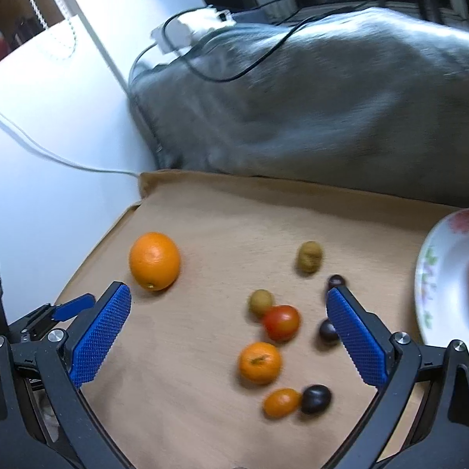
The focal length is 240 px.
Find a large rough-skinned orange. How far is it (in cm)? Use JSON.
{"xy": [154, 255], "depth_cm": 26.4}
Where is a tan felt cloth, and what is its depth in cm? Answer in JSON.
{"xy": [167, 394], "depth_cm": 18.7}
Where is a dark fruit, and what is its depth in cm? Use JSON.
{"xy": [317, 396], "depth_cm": 13.0}
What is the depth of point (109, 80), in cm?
33.8
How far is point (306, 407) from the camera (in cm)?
12.8
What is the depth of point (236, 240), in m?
0.288
